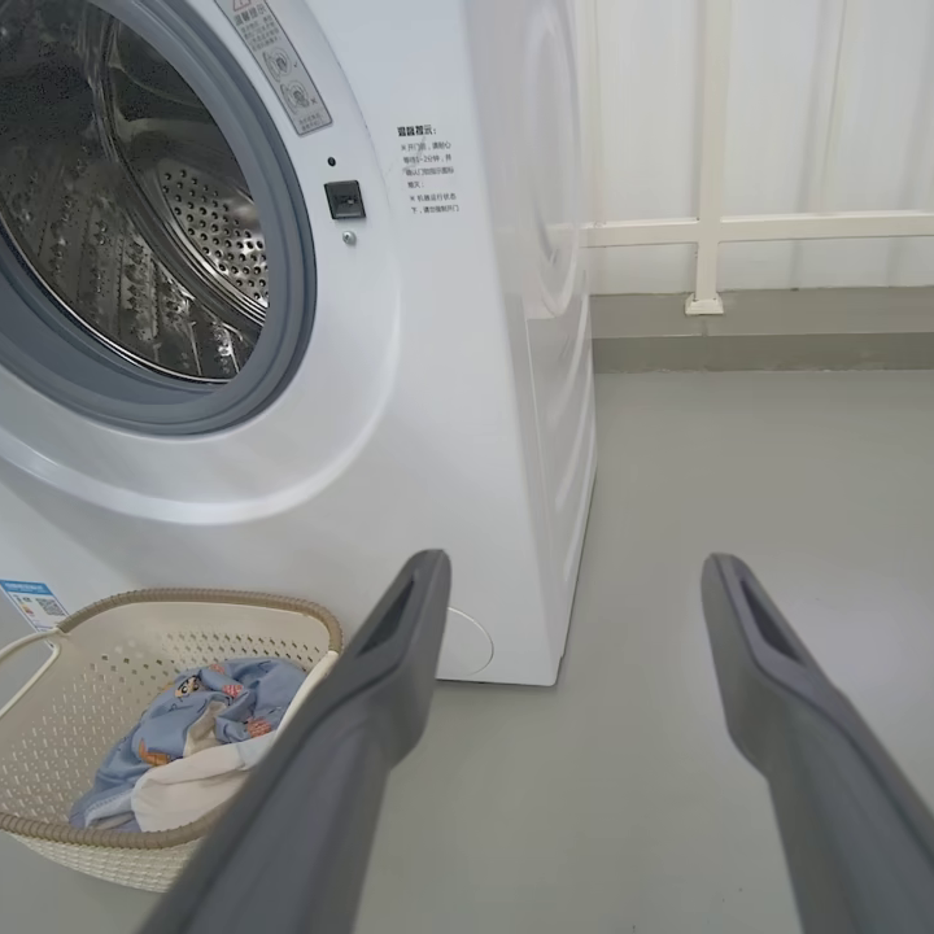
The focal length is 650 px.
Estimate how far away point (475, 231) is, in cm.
36.1
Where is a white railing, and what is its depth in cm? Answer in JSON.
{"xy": [708, 228], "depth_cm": 111.8}
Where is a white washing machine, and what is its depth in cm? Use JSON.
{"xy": [300, 222], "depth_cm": 39.3}
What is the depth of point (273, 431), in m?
0.487
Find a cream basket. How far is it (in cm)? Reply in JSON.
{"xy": [17, 763], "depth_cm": 49.8}
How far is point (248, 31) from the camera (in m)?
0.337
